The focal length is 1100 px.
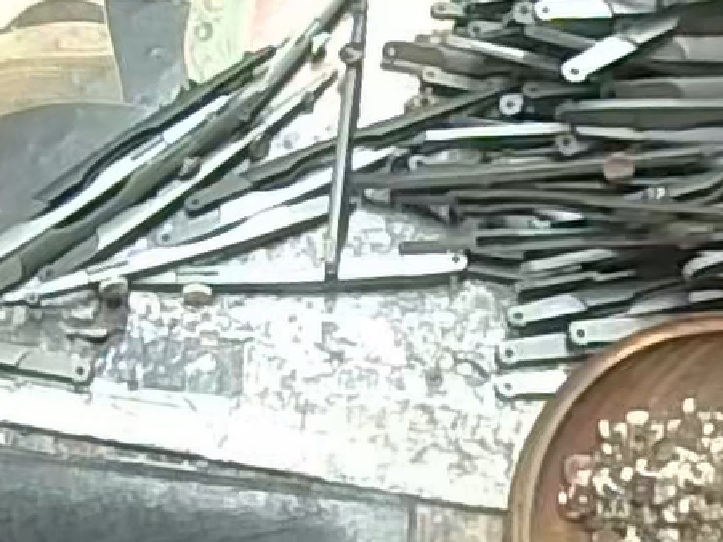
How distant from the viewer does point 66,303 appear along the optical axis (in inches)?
11.91

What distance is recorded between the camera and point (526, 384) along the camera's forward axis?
0.978 feet

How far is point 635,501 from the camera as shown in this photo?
0.275m

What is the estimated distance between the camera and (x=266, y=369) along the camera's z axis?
29.8 cm

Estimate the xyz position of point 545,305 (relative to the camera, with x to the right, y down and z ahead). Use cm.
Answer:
(4.8, 0.9, 30.0)

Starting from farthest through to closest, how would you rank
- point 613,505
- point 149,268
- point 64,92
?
point 64,92 → point 149,268 → point 613,505

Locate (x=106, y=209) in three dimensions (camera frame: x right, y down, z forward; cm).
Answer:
(-7.4, -1.8, 31.2)

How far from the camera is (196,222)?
12.33 inches

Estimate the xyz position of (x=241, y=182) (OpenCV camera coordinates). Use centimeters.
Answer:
(-3.5, -2.6, 31.9)

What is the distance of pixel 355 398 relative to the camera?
11.66 inches

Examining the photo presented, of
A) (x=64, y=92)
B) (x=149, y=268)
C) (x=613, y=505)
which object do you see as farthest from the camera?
(x=64, y=92)

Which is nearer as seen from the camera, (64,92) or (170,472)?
(170,472)

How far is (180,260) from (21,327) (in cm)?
4.8

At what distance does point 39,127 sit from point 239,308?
87 millimetres

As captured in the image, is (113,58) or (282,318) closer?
(282,318)

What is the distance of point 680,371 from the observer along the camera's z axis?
0.951ft

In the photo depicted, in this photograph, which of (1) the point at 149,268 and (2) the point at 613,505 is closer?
(2) the point at 613,505

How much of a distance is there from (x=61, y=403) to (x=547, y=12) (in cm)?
16.7

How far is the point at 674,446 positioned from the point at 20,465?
0.161m

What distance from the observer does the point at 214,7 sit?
34.9 cm

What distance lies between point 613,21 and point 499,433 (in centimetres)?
11.3

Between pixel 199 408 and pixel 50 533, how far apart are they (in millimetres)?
50

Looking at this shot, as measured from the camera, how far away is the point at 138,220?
0.311 meters
